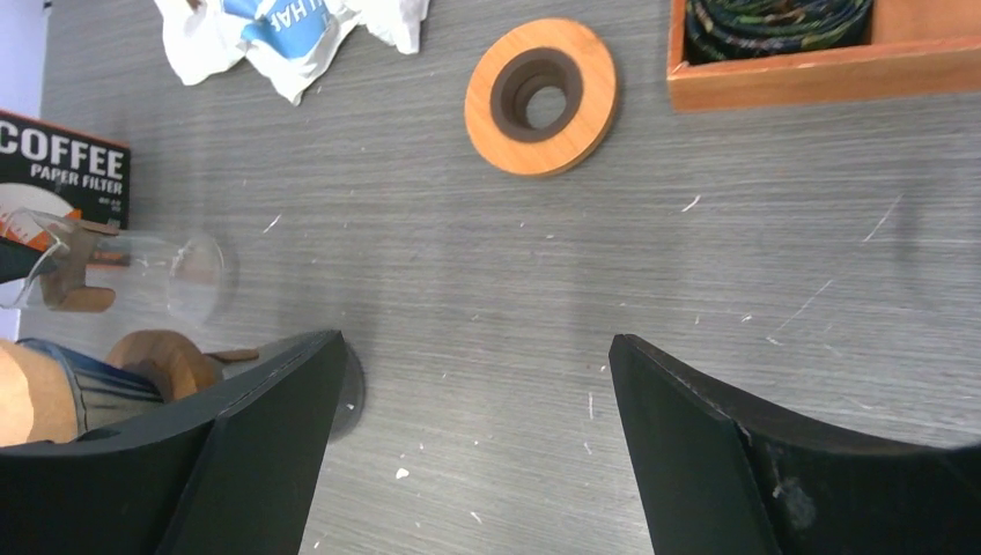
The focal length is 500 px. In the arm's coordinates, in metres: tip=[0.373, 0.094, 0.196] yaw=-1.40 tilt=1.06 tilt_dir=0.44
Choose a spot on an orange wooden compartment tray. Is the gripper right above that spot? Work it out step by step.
Orange wooden compartment tray: at (917, 58)
Going straight down, the gripper lands at: (602, 344)
Offset right in the picture ≈ 0.153 m
Offset up in the picture ≈ 0.124 m
Picture right, in the arm's axes = (cos(yaw), sin(yaw)) = (cos(-1.40), sin(-1.40)) = (0.170, -0.985)
Picture up, in the arm's axes = (-sin(yaw), cos(yaw)) = (0.985, 0.170)
Move = offset right × picture right + offset up × picture up = 0.153 × (0.170, -0.985) + 0.124 × (0.985, 0.170) = (0.148, -0.130) m
Target = tip + move = (0.373, 0.094) + (0.148, -0.130) = (0.521, -0.036) m
Distance to move = √(0.148² + (-0.130)²) = 0.197 m
Lined up (within 0.02 m)? 0.197 ≥ 0.02, so no
